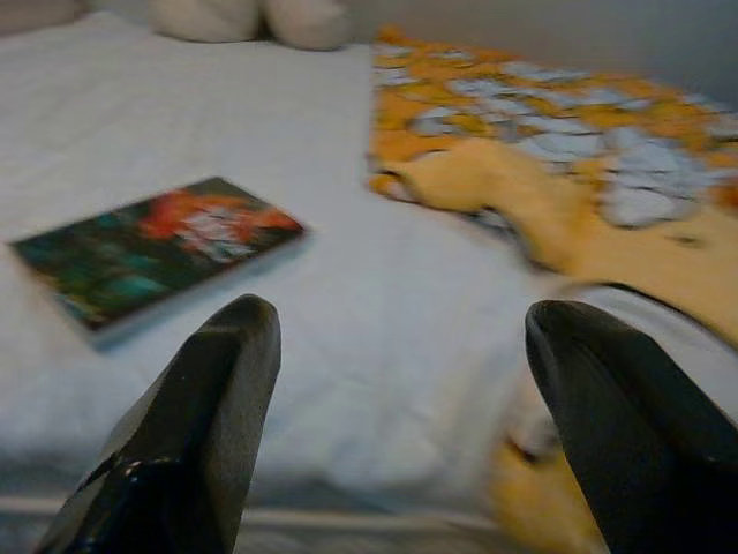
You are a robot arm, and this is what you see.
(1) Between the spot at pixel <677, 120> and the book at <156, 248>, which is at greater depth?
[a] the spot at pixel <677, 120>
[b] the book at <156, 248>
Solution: a
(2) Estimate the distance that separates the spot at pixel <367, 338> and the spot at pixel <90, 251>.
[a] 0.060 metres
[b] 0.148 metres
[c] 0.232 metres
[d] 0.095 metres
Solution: c
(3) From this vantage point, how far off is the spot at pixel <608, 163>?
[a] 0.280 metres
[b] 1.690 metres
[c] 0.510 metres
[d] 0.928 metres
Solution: c
